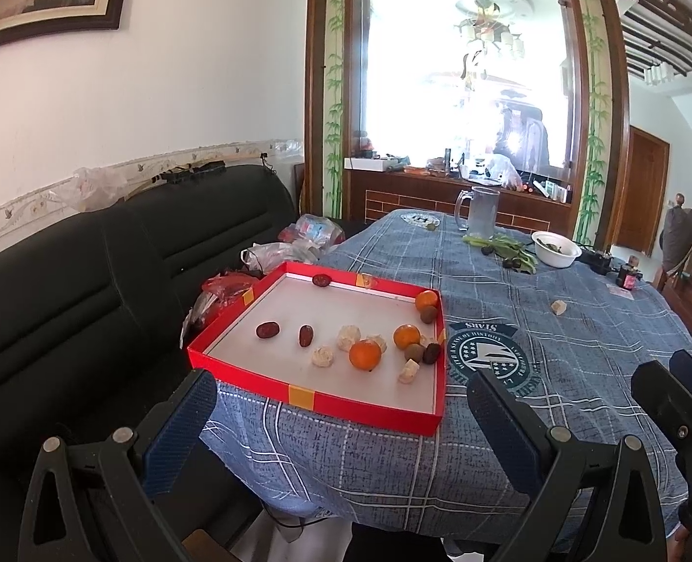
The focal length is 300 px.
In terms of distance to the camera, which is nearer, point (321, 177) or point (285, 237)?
point (285, 237)

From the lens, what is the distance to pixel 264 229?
4.338 ft

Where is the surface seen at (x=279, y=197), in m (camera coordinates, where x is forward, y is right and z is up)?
(1.444, -0.332, 0.420)

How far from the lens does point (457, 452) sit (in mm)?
225

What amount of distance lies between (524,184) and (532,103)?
45.7 centimetres

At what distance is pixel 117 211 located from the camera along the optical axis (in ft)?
2.455

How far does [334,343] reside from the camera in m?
0.352

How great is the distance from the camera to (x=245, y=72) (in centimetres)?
126.0

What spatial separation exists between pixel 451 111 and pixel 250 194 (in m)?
1.120

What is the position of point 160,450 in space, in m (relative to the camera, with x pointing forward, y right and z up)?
(0.059, -0.049, -0.045)

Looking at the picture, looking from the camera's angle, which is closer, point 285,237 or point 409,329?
point 409,329

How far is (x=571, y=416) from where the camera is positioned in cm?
24.1

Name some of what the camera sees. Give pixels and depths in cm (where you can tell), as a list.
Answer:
- red tray (360, 404): 24.1 cm
- black sofa (76, 294)
- glass mug (482, 214)
- white bowl (555, 248): 64.3 cm
- blue checked tablecloth (565, 343): 36.8 cm
- small bottle (627, 277)

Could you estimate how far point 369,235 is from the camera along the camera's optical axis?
740mm

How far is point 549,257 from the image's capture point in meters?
0.624

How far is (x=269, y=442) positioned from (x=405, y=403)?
140 millimetres

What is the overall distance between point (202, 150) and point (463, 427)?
1449 millimetres

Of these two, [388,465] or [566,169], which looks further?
[566,169]
